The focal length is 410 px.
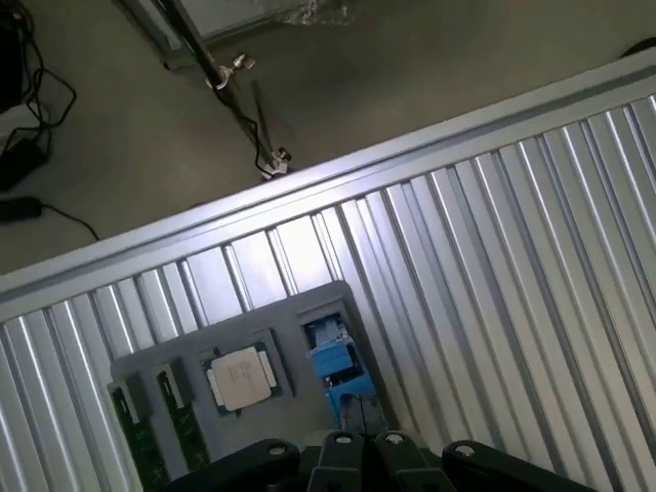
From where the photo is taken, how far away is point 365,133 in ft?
3.872

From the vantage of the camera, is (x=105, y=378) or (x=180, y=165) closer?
(x=105, y=378)

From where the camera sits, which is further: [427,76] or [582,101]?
[427,76]

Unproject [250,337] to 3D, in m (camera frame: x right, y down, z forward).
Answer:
(-0.061, 0.070, 0.323)

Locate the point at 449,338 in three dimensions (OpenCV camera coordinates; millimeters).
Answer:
(101, 72, 332)

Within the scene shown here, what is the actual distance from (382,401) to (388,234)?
0.137 meters

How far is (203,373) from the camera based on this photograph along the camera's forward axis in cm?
32.1

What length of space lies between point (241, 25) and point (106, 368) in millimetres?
1033

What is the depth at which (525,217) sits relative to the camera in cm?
33.7

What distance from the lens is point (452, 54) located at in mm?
1201

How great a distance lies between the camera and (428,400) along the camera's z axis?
0.330 meters

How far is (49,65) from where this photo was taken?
3.910 ft

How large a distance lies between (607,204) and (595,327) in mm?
104

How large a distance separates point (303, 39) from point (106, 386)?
1.151 meters

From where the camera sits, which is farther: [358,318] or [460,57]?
[460,57]

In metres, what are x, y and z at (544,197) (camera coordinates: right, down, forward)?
(0.183, -0.045, 0.338)

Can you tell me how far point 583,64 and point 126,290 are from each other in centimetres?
141.1

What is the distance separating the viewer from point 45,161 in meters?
1.176

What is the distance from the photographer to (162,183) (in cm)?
117.8

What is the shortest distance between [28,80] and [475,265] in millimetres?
1405

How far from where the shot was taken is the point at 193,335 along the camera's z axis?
32.8 centimetres
